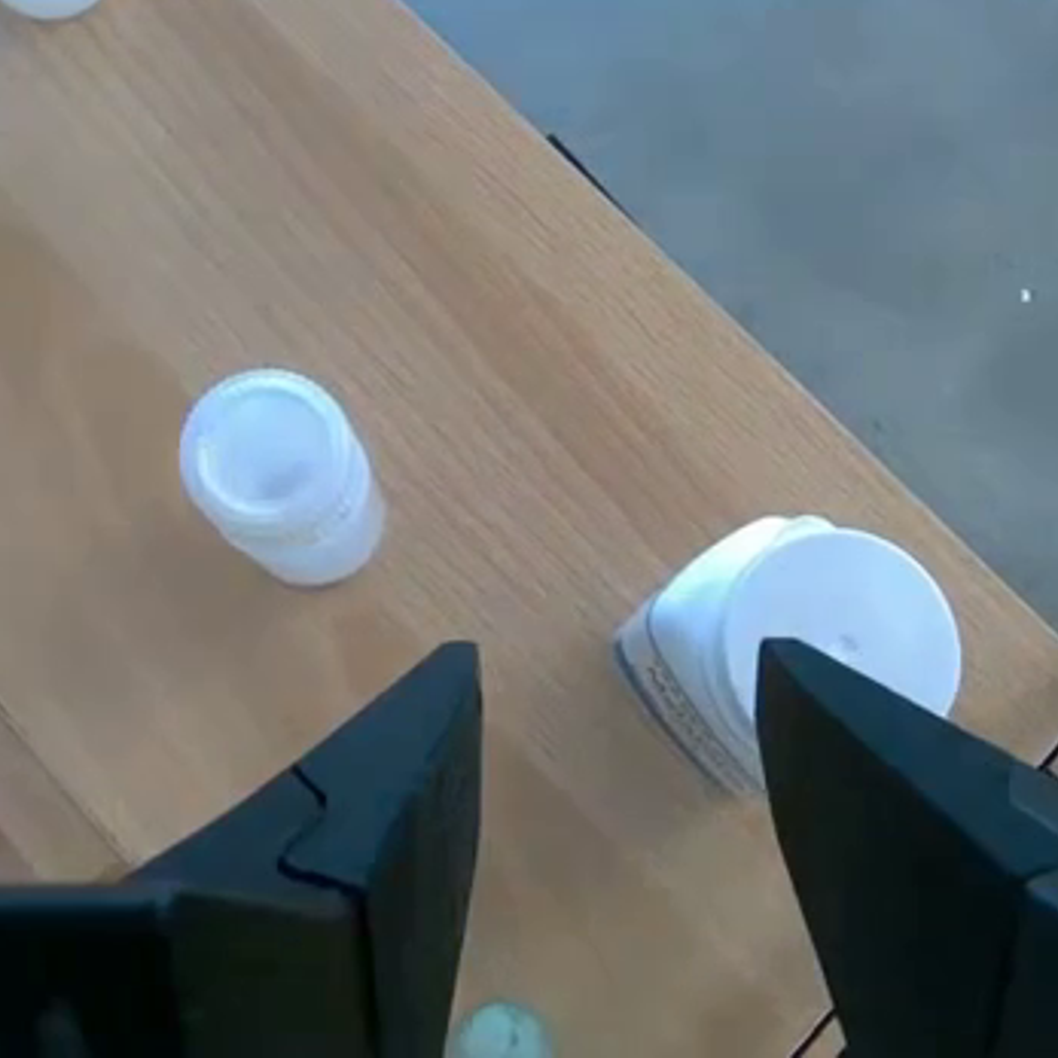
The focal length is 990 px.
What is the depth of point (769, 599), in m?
0.156
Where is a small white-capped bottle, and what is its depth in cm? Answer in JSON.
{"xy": [282, 489], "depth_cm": 18.0}
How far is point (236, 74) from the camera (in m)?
0.264
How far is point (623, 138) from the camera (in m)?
1.381
